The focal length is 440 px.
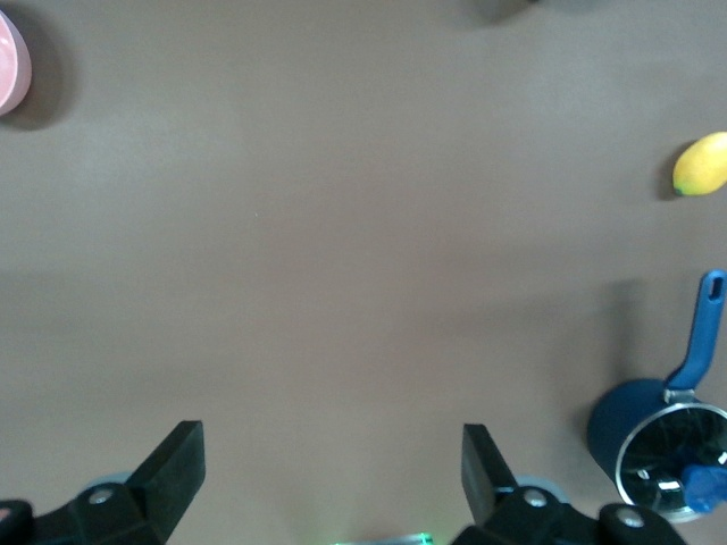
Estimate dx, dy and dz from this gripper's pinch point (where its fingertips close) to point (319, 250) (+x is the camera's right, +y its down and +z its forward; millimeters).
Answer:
(-49, -90, 398)

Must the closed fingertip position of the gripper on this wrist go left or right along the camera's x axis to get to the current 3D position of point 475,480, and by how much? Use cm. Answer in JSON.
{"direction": "right", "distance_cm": 4.3}

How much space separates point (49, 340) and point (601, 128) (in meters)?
0.760

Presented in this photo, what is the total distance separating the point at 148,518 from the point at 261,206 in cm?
46.3

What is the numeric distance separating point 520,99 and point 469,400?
404 mm

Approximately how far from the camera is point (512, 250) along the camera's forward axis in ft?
1.880

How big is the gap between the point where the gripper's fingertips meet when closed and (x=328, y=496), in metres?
0.560

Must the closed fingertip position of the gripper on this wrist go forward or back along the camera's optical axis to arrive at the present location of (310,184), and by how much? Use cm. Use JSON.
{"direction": "forward", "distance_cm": 37.8}

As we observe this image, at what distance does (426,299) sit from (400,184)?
15.4cm

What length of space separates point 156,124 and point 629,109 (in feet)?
1.887

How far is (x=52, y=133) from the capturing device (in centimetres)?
51.5

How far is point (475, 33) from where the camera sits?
510 mm

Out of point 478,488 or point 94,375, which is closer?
point 478,488

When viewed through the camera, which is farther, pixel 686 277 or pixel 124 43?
pixel 686 277

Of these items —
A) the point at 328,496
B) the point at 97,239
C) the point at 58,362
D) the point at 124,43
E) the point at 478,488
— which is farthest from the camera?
the point at 328,496

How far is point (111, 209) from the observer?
1.768 ft

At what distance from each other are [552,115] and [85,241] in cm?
60.0

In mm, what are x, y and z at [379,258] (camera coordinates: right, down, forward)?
(17, -21, 568)

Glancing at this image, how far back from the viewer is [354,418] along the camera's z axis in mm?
622

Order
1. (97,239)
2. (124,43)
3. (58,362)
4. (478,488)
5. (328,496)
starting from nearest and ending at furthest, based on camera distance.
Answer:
(478,488), (124,43), (97,239), (58,362), (328,496)

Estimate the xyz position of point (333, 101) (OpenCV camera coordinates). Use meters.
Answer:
(-0.039, -0.205, 0.521)

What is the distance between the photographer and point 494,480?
0.115 m

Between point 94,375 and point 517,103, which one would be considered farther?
point 94,375

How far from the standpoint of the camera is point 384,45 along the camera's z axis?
50.9cm

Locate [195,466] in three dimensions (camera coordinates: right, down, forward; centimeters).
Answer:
(-5.7, 6.4, 14.6)

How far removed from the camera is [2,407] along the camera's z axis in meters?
0.595

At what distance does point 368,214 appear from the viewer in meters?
0.554
